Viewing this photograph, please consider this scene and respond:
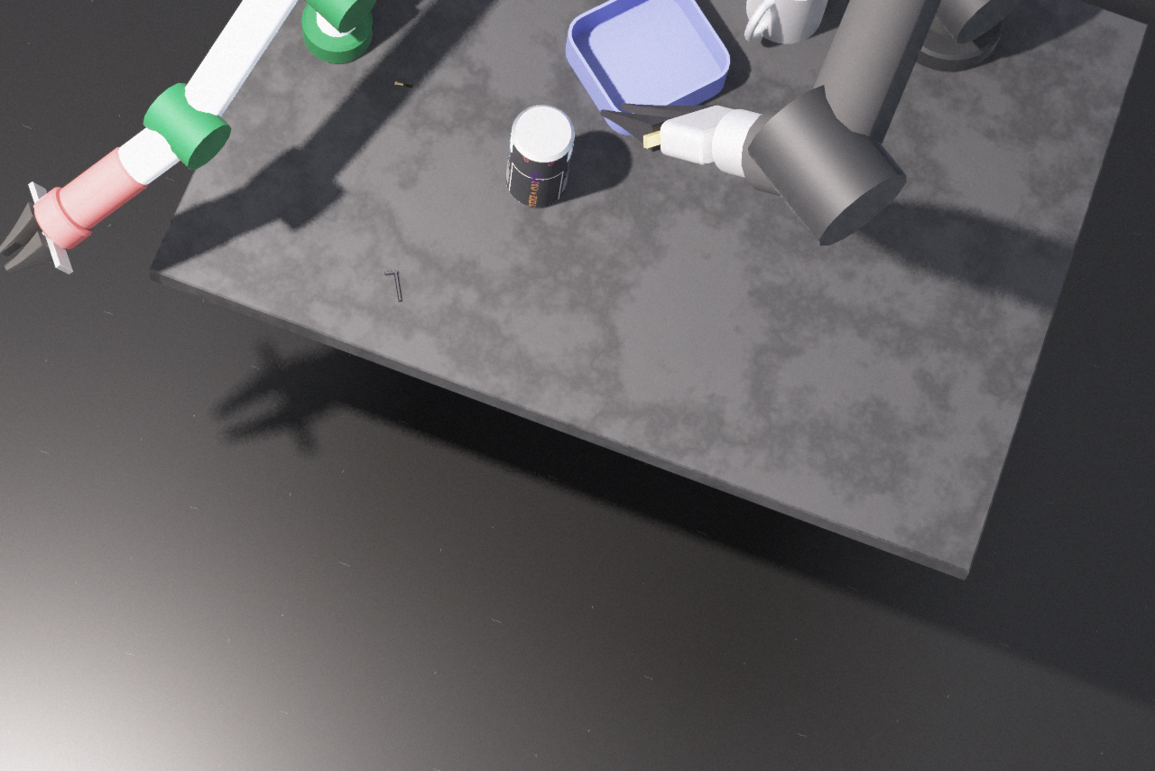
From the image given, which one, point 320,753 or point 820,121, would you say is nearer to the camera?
point 820,121

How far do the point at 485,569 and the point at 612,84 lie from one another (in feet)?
2.39

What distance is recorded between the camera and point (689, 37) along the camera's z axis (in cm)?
315.6

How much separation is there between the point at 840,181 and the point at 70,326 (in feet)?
4.74

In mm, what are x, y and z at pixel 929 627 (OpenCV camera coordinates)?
(442, 304, 3586)

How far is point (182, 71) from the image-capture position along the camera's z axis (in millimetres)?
3779

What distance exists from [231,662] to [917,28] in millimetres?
1376

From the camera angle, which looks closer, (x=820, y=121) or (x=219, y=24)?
(x=820, y=121)

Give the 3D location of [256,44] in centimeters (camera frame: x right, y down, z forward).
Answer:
(-31.2, -33.2, 278.5)

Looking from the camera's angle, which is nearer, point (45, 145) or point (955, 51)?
point (955, 51)

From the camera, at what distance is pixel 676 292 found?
3.05 m

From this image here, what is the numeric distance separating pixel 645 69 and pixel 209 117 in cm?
56.9

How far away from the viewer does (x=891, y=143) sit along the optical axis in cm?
313.3

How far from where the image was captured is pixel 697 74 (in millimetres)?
3141

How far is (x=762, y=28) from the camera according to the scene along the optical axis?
3.14m

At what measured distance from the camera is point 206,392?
11.890 feet

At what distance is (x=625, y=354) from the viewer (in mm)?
3022
